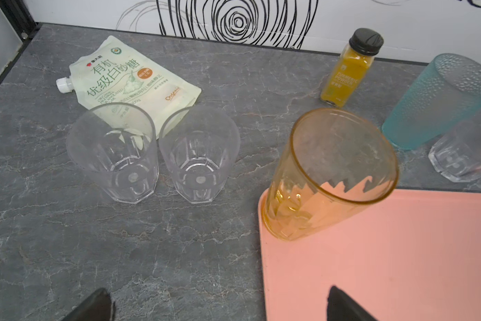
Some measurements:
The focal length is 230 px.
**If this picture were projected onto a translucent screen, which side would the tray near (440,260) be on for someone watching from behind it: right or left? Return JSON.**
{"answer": "left"}

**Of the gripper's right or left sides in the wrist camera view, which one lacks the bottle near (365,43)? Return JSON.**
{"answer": "left"}

